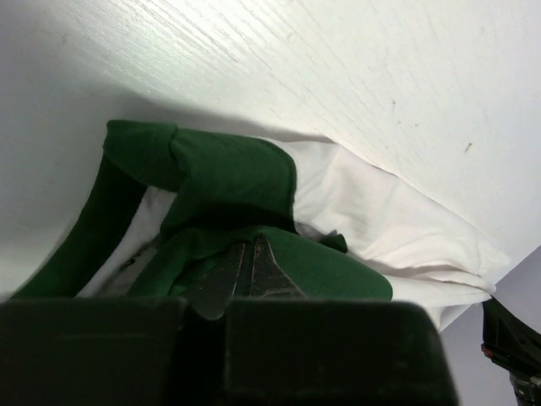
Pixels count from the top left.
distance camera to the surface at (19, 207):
0.139 m.
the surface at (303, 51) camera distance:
0.156 m.
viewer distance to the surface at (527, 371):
0.503 m.
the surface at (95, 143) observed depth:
0.138 m.
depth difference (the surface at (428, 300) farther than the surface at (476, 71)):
0.218 m.
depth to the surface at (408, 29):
0.177 m.
